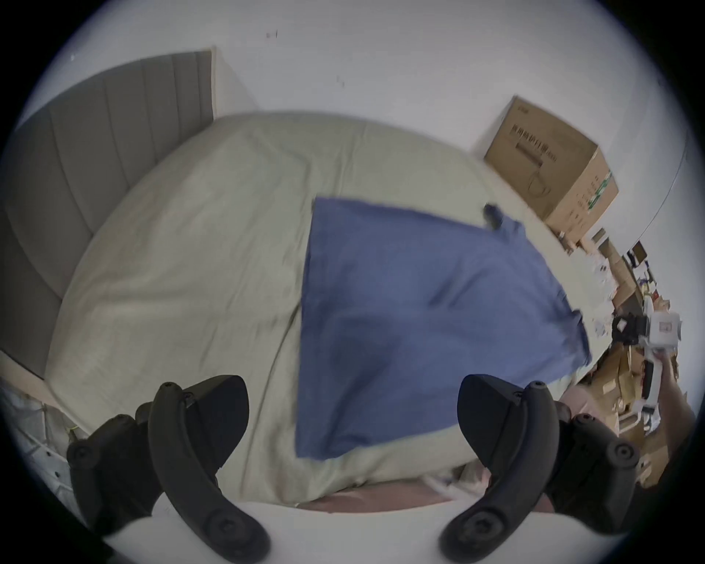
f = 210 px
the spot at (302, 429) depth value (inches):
6.3
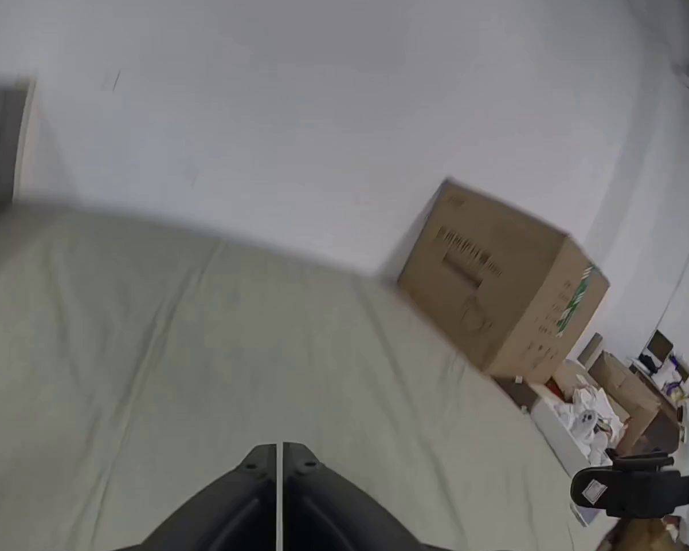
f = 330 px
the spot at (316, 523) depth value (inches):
2.6
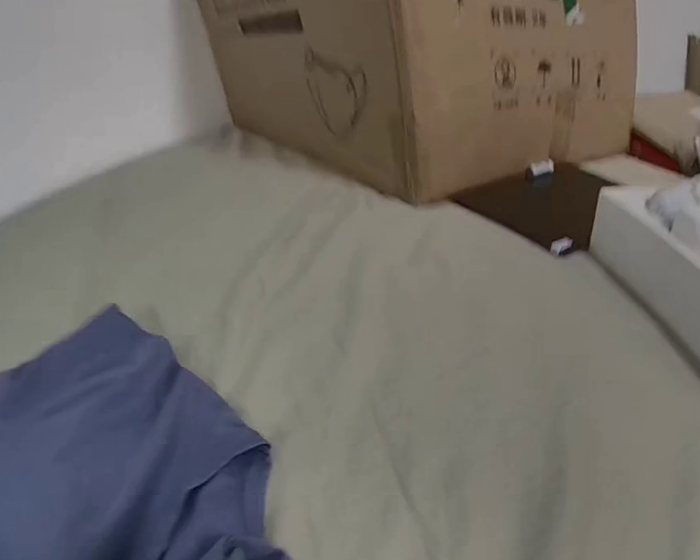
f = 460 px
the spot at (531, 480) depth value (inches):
9.7
